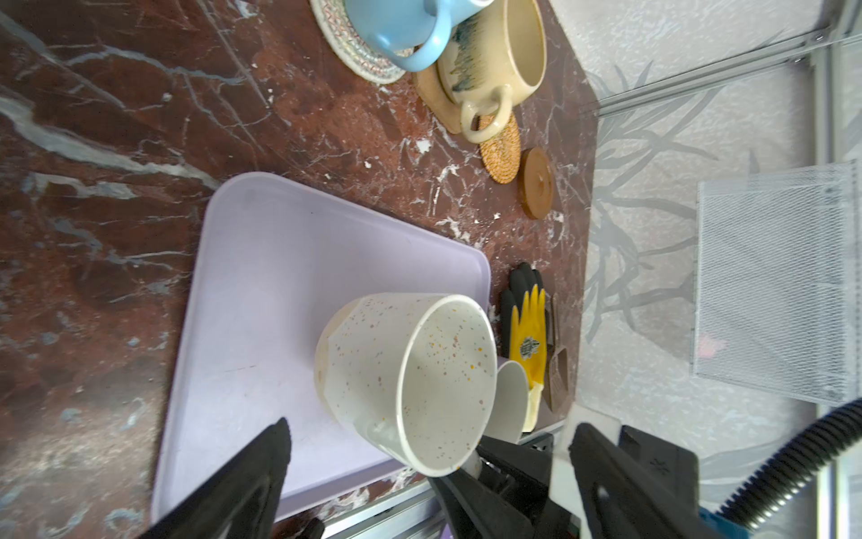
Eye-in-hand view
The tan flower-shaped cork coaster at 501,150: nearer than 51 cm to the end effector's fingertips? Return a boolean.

True

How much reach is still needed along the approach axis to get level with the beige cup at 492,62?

About 25.8 cm

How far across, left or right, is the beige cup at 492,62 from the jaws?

Right by 6.0 cm

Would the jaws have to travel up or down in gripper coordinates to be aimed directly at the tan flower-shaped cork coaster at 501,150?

Up

